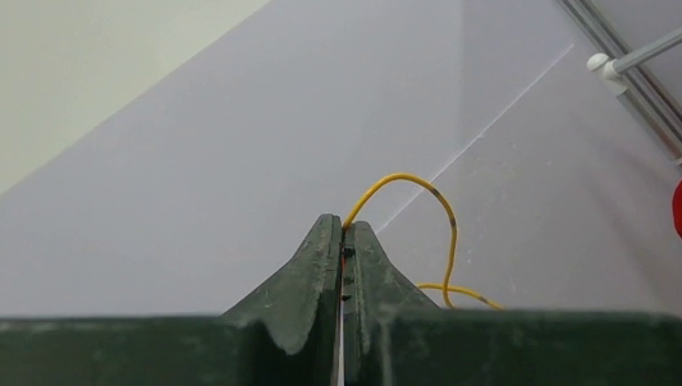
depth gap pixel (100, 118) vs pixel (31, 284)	12.0 cm.
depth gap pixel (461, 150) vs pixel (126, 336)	80.2 cm.
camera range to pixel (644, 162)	92.1 cm.
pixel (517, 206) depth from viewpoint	84.7 cm.
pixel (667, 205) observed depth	91.9 cm.
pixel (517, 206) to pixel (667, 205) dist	28.7 cm.
